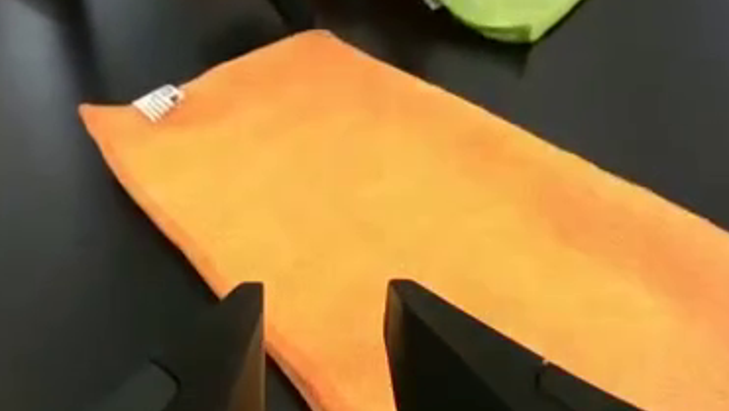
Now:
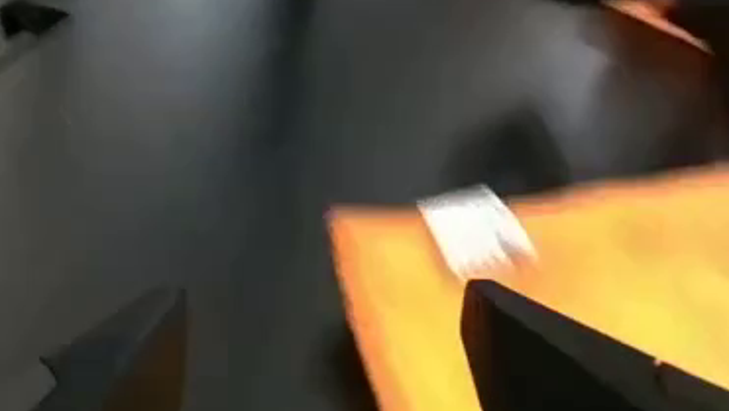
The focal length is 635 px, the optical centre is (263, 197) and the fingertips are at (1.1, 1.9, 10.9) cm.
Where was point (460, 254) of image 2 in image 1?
[156, 114]
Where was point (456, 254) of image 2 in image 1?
[154, 115]
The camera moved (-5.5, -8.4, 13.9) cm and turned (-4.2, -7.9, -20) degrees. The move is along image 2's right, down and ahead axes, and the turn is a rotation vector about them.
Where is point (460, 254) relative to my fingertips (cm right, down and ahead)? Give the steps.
Same point in image 1: (156, 114)
Lens distortion: small
With the camera's turn undone = (156, 114) rotated by (4.2, 7.9, 20) degrees = (285, 51)
Shift in y = 51 - 254 = -203 px
Pixels from centre = 51 - 197 = -146 px
Depth = (focal length * move down - pixels from centre * move ahead) / shift = (635 * (-8.4) - (-146) * 13.9) / (-203) = (-5334 - (-2029.4)) / (-203) = -3304.6 / (-203) = 16.3 cm
Right of the camera = (x - centre x) * depth / focal length = (460 - 263) * 16.3 / 635 = 5.1 cm
Down from the camera = (y - centre y) * depth / focal length = (254 - 197) * 16.3 / 635 = 1.5 cm
From the fingertips = (right, down, depth) - fingertips = (5.1, 1.5, 16.3) - (1.1, 1.9, 10.9) = (4.0, -0.4, 5.4) cm
Between the fingers? no
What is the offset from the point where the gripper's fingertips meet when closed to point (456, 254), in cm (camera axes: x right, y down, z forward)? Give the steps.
Same point in image 1: (154, 115)
Lens distortion: small
With the camera's turn undone = (154, 115) rotated by (4.2, 7.9, 20) degrees = (283, 52)
Shift in y = 52 - 254 = -202 px
Pixels from centre = 52 - 197 = -145 px
Depth = (focal length * move down - pixels from centre * move ahead) / shift = (635 * (-8.4) - (-145) * 13.9) / (-202) = (-5334 - (-2015.5)) / (-202) = -3318.5 / (-202) = 16.4 cm
Right of the camera = (x - centre x) * depth / focal length = (456 - 263) * 16.4 / 635 = 5.0 cm
Down from the camera = (y - centre y) * depth / focal length = (254 - 197) * 16.4 / 635 = 1.5 cm
From the fingertips = (right, down, depth) - fingertips = (5.0, 1.5, 16.4) - (1.1, 1.9, 10.9) = (3.9, -0.4, 5.5) cm
Between the fingers? no
